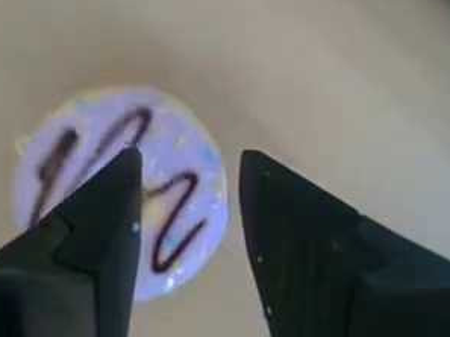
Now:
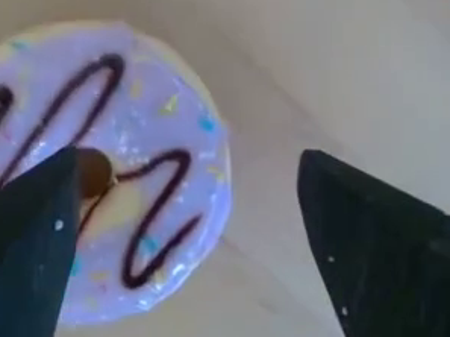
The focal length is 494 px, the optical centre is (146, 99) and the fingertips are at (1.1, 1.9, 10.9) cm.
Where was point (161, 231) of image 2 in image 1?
[178, 231]
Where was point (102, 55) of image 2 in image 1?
[136, 107]
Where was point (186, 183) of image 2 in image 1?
[195, 196]
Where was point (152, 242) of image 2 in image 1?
[172, 239]
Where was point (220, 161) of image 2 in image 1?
[219, 181]
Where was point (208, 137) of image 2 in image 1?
[209, 163]
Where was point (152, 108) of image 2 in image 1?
[170, 143]
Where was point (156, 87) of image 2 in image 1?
[173, 128]
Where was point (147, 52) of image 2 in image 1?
[167, 105]
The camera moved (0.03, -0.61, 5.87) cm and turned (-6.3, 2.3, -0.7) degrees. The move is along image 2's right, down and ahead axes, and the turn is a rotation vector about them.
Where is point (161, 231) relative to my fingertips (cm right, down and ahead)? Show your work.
In image 1: (178, 231)
Lens distortion: small
Corrected for the turn = (178, 231) rotated by (6.3, -2.3, 0.7) degrees = (156, 174)
Disparity in y = 174 - 231 = -57 px
Pixels from centre = 174 - 99 = 75 px
Depth = (focal length · move down - pixels from centre · move ahead) / disparity = (494 · (-0.61) - 75 · 5.87) / (-57) = (-301.34 - 440.25) / (-57) = -741.59 / (-57) = 13.0 cm
Right of the camera = (x - centre x) · depth / focal length = (161 - 146) · 13.0 / 494 = 0.4 cm
Down from the camera = (y - centre y) · depth / focal length = (231 - 99) · 13.0 / 494 = 3.5 cm
From the fingertips = (right, down, depth) - fingertips = (0.4, 3.5, 13.0) - (1.1, 1.9, 10.9) = (-0.7, 1.6, 2.1) cm
Between the fingers? no
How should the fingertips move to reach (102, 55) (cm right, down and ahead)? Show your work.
In image 1: (136, 107)
Lens distortion: small, but there's too little parallax to triangulate reliably
Depth by eye ≈ 12.1 cm
Right of the camera = (x - centre x) · depth / focal length = (102 - 146) · 12.1 / 494 = -1.1 cm
Down from the camera = (y - centre y) · depth / focal length = (55 - 99) · 12.1 / 494 = -1.1 cm
From the fingertips = (right, down, depth) - fingertips = (-1.1, -1.1, 12.1) - (1.1, 1.9, 10.9) = (-2.2, -3.0, 1.2) cm
Between the fingers? no
